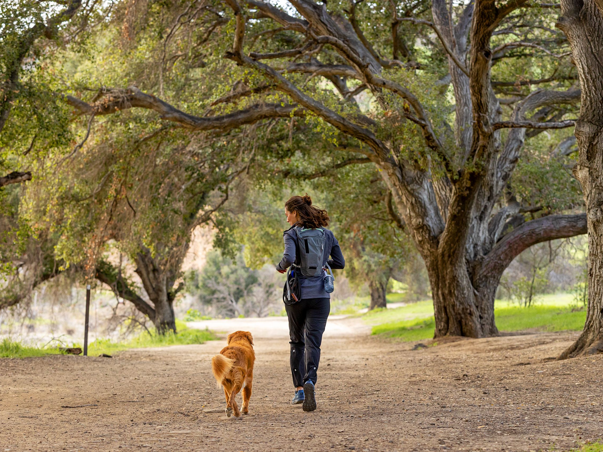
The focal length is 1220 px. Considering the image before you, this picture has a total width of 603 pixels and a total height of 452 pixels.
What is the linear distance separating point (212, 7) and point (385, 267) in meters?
34.4

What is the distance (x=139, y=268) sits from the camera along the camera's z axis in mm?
40631

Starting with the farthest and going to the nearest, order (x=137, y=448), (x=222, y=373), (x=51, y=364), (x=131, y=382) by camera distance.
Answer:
1. (x=51, y=364)
2. (x=131, y=382)
3. (x=222, y=373)
4. (x=137, y=448)

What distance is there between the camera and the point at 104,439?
912 centimetres

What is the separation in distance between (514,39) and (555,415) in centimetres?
2516

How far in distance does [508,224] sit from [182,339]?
11044 millimetres

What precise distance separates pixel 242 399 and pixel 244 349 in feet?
6.28

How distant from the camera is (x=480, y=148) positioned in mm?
22262

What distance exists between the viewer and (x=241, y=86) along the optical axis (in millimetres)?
25736

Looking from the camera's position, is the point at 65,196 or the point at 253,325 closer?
the point at 65,196

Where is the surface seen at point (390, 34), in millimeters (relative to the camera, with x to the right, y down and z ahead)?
(2263, -4862, 30904)

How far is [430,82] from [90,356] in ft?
29.6

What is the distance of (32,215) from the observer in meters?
25.3

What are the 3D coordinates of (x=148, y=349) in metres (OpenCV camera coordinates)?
(-3.98, 3.20, 31.74)

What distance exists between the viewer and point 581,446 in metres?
7.63

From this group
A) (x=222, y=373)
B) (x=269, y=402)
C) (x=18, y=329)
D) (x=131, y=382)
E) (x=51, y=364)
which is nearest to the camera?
(x=222, y=373)

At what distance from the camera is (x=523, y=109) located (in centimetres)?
2576

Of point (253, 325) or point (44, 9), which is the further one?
point (253, 325)

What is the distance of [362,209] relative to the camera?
37029 mm

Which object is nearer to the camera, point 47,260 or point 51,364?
point 51,364

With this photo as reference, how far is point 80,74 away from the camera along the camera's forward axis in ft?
111

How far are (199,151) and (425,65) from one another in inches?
239

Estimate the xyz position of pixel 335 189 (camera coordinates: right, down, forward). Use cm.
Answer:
(103, -109, 3709)
